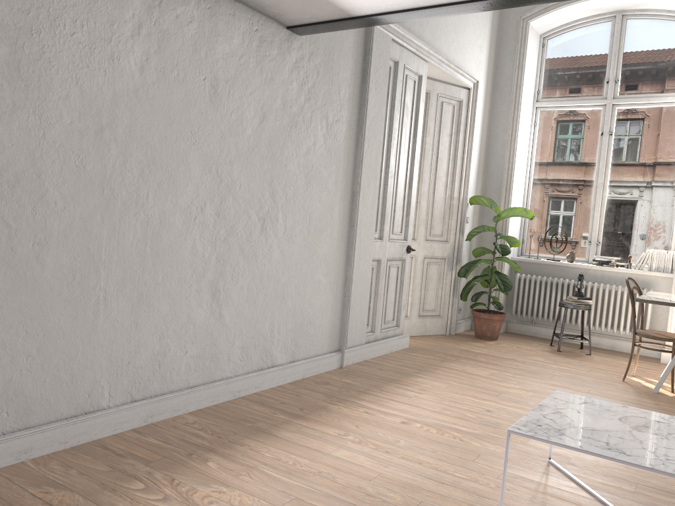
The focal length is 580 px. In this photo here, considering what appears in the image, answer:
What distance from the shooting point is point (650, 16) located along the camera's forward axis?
6658 millimetres

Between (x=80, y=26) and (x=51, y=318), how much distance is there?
53.7 inches

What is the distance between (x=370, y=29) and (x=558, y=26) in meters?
3.64

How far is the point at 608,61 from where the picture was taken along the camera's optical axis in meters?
6.90

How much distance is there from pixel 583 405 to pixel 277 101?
2.60 meters

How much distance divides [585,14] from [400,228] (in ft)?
12.2

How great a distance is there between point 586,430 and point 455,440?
38.9 inches

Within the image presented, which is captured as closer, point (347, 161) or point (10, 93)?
point (10, 93)

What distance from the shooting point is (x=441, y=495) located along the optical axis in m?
2.67

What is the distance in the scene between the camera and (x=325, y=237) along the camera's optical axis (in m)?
4.52

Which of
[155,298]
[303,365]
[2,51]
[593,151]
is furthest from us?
[593,151]

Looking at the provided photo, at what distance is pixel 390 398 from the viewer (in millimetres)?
4089

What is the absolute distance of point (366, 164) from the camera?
4.91 metres

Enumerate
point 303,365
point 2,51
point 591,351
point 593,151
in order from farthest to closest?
point 593,151 → point 591,351 → point 303,365 → point 2,51

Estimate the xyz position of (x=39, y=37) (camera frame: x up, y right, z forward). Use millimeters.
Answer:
(961, -1301, 2550)

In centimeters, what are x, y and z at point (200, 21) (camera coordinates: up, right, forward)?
(133, -77, 328)

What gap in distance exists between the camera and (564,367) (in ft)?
18.3

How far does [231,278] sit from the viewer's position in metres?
3.70

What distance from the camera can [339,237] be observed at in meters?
4.69

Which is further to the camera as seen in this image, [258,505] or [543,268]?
[543,268]

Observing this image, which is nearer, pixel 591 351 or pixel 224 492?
pixel 224 492

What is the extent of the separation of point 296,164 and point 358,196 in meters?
0.86

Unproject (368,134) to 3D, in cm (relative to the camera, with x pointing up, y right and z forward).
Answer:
(104, 26, 489)
